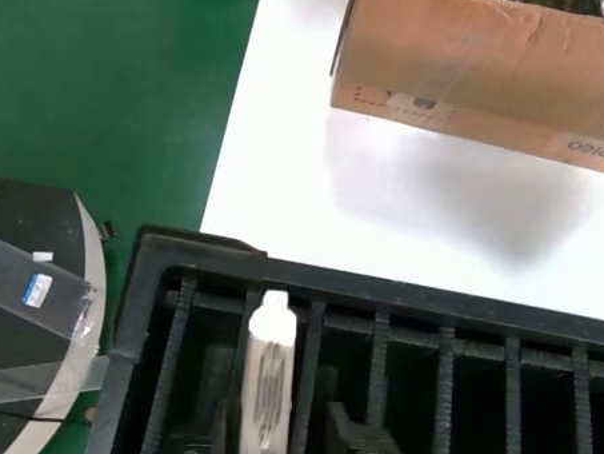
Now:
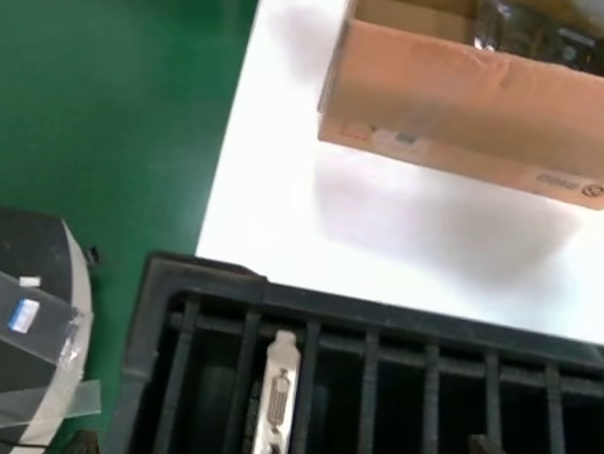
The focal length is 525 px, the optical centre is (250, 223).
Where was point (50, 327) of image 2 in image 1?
[63, 302]
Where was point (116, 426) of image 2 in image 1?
[104, 410]
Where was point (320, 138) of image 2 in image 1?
[333, 104]
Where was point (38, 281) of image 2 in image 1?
[51, 255]
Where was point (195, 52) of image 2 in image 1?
[210, 21]
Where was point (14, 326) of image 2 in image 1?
[27, 301]
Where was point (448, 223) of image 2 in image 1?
[469, 195]
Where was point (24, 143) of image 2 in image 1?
[39, 117]
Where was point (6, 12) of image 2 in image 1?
out of view
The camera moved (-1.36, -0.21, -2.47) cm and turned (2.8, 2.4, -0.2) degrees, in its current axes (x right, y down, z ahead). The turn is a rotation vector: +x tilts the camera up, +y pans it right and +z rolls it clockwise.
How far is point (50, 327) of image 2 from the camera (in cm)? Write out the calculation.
Same point in image 1: (63, 302)
Lens distortion: small
With the camera's turn undone = (63, 302) rotated by (-2.8, -2.4, 0.2) degrees = (36, 329)
Disparity in x = 36 - 50 = -14 px
Pixels from centre = 36 - 250 = -214 px
Depth = (focal length * move right - pixels from centre * move ahead) / disparity = (525 * (-1.36) - (-214) * (-2.47)) / (-14) = (-714 - 528.58) / (-14) = -1242.58 / (-14) = 88.8 cm
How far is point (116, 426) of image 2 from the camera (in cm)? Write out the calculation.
Same point in image 1: (104, 410)
Lens distortion: small
With the camera's turn undone = (104, 410) rotated by (-2.8, -2.4, 0.2) degrees = (76, 442)
Disparity in x = 76 - 116 = -40 px
Pixels from centre = 76 - 250 = -174 px
Depth = (focal length * move right - pixels from centre * move ahead) / disparity = (525 * (-1.36) - (-174) * (-2.47)) / (-40) = (-714 - 429.78) / (-40) = -1143.78 / (-40) = 28.6 cm
